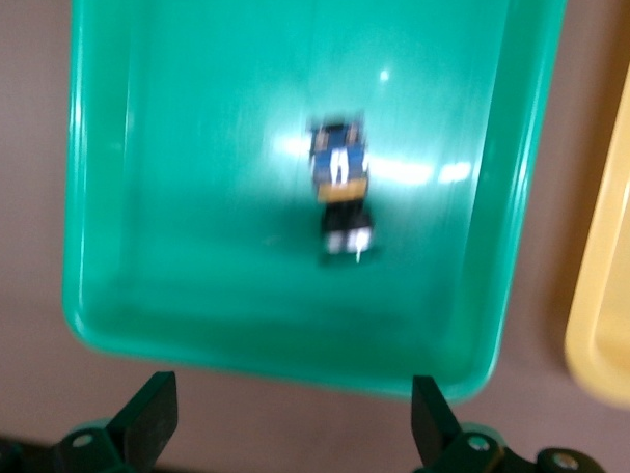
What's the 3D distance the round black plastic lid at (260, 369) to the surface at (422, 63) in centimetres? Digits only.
Round black plastic lid not visible.
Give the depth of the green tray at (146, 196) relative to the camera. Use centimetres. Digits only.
25.0
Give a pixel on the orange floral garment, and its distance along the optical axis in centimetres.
Not in the image.
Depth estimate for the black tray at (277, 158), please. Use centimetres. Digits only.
No black tray in this image.
